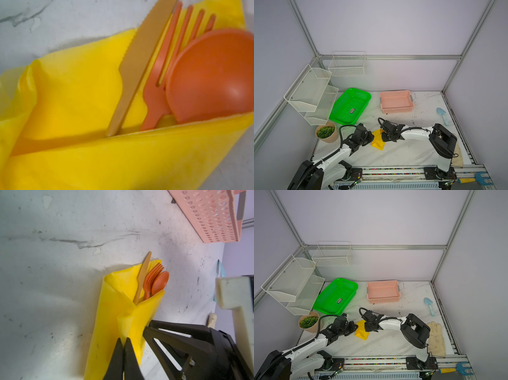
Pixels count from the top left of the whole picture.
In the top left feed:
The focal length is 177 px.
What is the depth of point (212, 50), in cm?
7.8
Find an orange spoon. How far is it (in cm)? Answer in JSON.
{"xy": [219, 74], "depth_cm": 8.0}
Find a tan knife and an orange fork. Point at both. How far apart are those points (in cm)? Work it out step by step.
Tan knife: at (148, 42), depth: about 9.3 cm
Orange fork: at (156, 100), depth: about 9.3 cm
Gap in the image plane: about 2.9 cm
Depth gap = 9.3 - 9.3 = 0.0 cm
Straight-line distance = sqrt(gap in the image plane^2 + depth gap^2) = sqrt(2.9^2 + 0.0^2) = 2.9 cm
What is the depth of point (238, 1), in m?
0.080
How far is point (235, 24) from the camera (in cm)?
8.1
